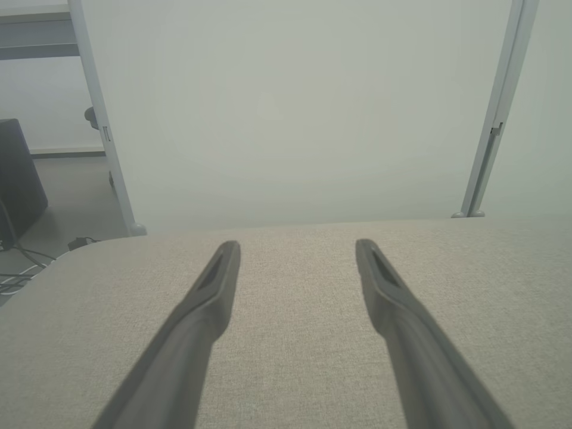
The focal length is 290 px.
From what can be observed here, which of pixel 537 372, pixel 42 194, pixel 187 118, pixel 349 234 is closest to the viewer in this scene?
pixel 537 372

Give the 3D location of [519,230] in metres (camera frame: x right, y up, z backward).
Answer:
(0.409, -0.028, -0.479)

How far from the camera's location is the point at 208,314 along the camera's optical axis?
0.076 m

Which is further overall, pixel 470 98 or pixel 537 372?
pixel 470 98

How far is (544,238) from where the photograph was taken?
0.452 meters

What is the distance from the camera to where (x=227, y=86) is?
27.55 inches

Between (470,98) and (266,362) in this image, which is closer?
(266,362)

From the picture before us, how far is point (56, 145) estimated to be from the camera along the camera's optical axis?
2.702 m

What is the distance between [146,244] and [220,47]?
46.5 cm

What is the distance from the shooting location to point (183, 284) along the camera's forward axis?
368 mm

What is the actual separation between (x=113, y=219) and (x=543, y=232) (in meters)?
1.705

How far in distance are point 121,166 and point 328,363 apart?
0.737m

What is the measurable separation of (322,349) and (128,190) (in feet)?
2.373

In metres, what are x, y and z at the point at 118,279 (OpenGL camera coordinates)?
(-0.221, -0.087, -0.390)

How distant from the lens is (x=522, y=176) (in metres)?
0.824

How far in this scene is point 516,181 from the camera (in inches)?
32.66

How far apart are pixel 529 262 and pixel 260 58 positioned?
653 mm

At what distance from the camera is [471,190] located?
0.836m

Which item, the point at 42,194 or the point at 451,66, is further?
the point at 42,194

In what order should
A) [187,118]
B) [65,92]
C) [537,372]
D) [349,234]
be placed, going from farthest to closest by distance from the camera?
[65,92] > [187,118] > [349,234] > [537,372]

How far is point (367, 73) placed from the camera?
2.292 ft

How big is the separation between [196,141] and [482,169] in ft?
2.612

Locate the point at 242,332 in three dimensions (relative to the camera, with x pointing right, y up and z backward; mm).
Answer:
(-43, -119, -290)
